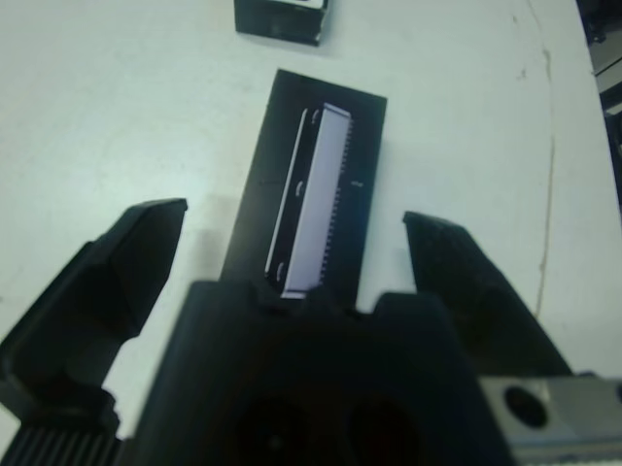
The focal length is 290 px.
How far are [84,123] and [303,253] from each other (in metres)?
0.128

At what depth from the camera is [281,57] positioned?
165mm

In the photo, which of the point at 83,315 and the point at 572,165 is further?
the point at 572,165

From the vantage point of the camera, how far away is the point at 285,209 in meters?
0.117

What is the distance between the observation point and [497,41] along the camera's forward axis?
19.0cm

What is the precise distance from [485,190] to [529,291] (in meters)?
0.058

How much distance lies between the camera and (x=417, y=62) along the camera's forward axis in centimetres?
17.6

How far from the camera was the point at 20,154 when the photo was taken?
0.439 feet

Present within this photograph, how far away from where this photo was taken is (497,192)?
0.531 feet

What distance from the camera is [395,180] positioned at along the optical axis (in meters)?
0.156

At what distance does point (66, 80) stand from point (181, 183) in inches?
3.27

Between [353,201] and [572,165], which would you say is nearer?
[353,201]

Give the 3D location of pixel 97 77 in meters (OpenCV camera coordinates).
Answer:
(-0.102, -0.082, 0.148)

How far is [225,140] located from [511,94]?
181 mm

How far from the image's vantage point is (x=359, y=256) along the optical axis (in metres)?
0.117

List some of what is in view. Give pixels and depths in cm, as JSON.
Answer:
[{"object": "lid", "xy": [317, 199], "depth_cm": 11.9}]

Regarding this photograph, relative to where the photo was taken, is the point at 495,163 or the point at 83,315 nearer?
the point at 83,315

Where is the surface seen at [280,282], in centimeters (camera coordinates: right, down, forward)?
(-0.5, 1.8, 11.0)
